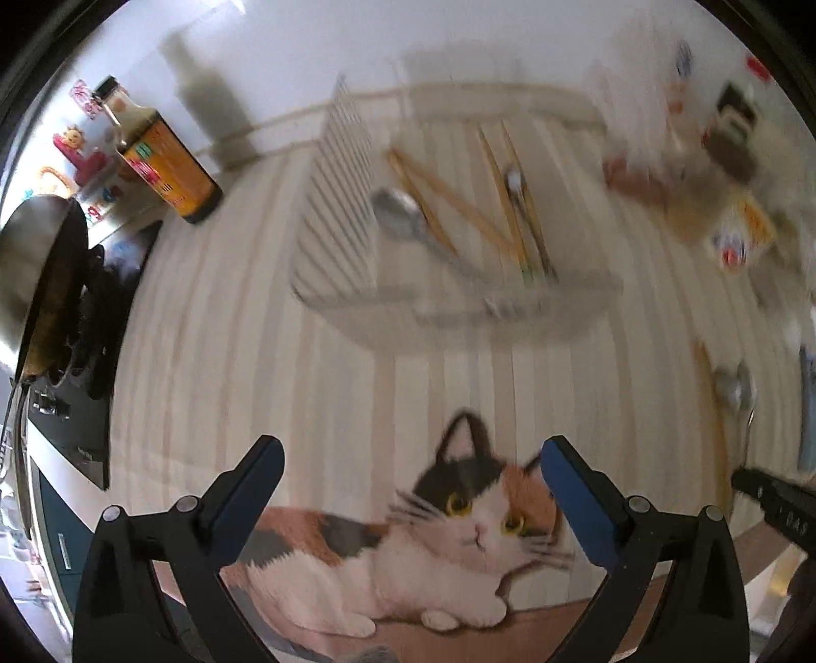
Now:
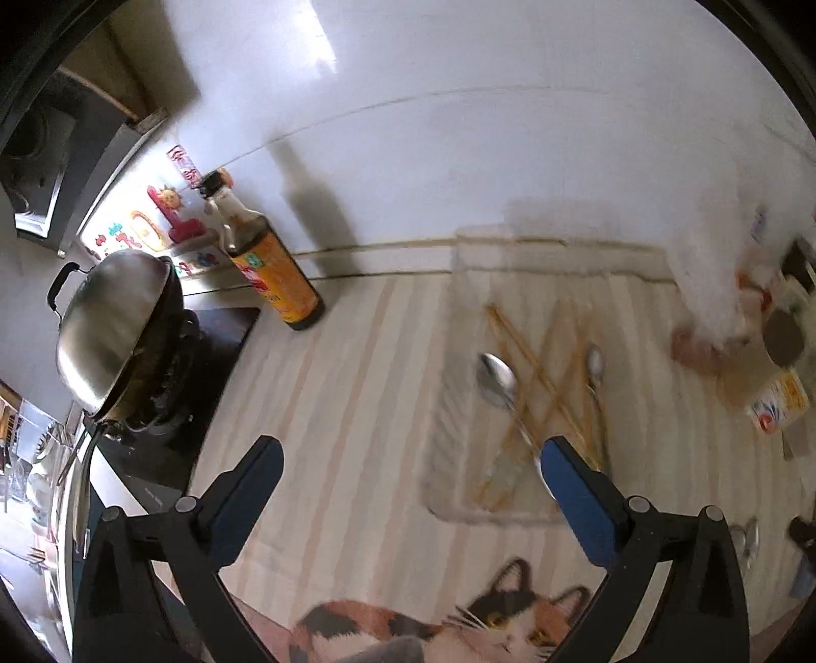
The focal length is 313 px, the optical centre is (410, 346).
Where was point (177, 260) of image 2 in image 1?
[85, 205]
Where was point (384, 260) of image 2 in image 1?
[280, 135]
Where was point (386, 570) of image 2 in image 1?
[303, 455]
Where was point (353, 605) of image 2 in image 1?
[277, 514]
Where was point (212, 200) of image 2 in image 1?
[106, 106]
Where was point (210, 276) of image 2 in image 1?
[117, 210]
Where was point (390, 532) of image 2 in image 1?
[299, 402]
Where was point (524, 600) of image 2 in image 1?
[485, 471]
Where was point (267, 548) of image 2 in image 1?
[181, 466]
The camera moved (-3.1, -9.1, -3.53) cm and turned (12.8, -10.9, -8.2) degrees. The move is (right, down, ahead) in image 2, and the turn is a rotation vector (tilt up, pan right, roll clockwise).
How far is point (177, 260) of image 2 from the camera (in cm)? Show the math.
Same point in image 1: (85, 205)
Lens distortion: too large to triangulate
Depth by eye ≈ 52.9 cm
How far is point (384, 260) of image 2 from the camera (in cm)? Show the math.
Same point in image 1: (280, 135)
Lens distortion: too large to triangulate
Depth by eye ≈ 42.0 cm
